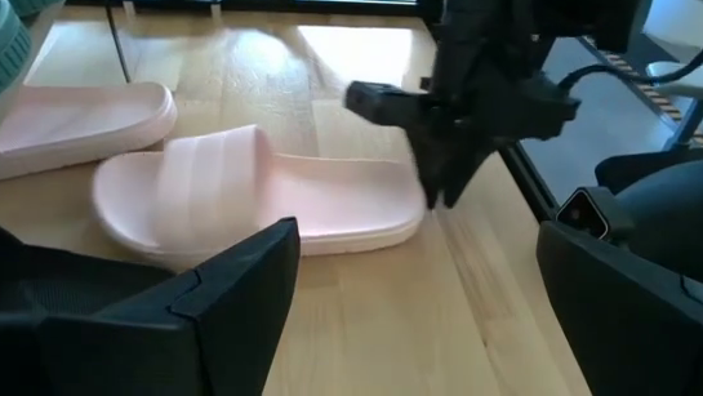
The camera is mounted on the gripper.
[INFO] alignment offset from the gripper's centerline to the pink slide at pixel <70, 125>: 277mm to the left, 33mm down
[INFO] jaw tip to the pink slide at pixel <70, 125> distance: 378mm
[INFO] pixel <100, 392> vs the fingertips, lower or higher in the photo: lower
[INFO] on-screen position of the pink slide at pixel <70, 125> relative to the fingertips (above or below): above
